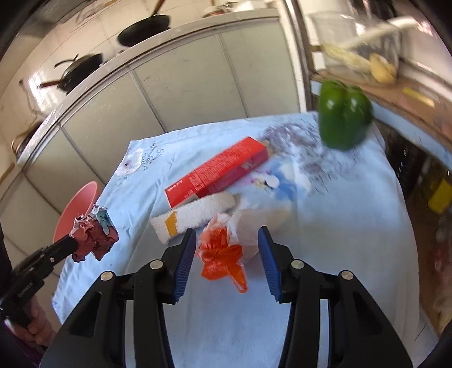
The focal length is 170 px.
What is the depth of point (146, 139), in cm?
38.7
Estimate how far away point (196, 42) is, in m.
0.524
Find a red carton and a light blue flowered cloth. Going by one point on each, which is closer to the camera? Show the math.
Red carton: at (236, 161), depth ≈ 20.5 cm
Light blue flowered cloth: at (336, 207), depth ≈ 14.7 cm
Compare the depths: 14.7 < 20.5
Closer to the camera: light blue flowered cloth
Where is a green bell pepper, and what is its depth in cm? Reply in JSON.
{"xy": [344, 109], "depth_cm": 14.2}
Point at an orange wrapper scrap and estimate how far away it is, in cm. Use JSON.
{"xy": [220, 257], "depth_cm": 11.7}
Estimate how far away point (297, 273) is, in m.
0.070
